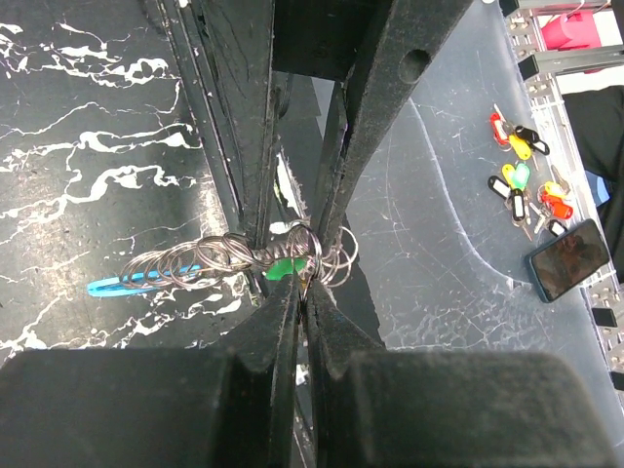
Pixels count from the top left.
How far away from the viewer does point x=223, y=39 sit? Roughly is fine.

10 cm.

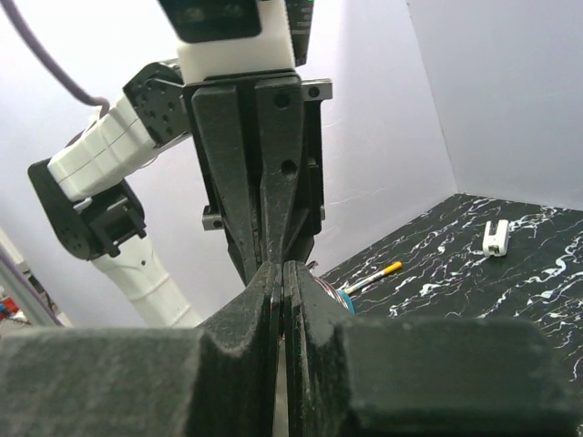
How far away from the viewer does point x=557, y=143 sit? Roughly is fine.

70 cm.

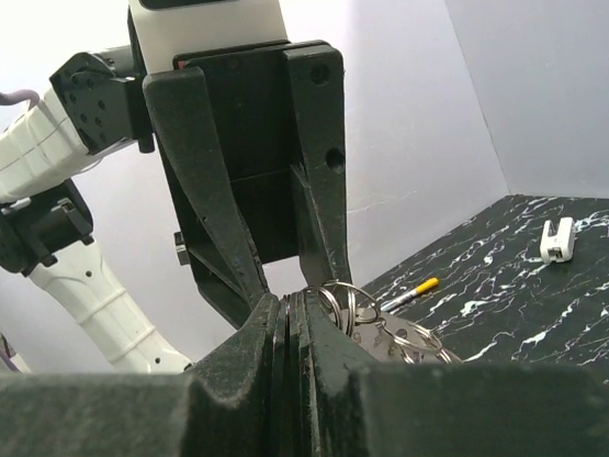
How far away from the viewer does point x=482, y=320 sit? Roughly is fine.

59 cm.

